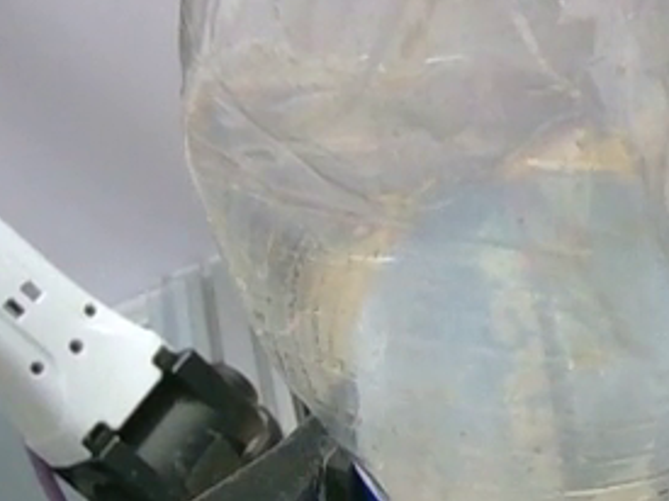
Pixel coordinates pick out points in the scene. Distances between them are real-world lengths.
the point at (266,132) ↔ the point at (96,351) distance - 44 centimetres
depth of the point at (409,15) - 10 centimetres
the point at (96,351) farther than the point at (266,132) by - 42 centimetres
depth at the point at (665,266) - 10 centimetres
farther of the point at (580,441) and the point at (171,392) - the point at (171,392)
lens-to-point at (344,436) distance - 12 centimetres
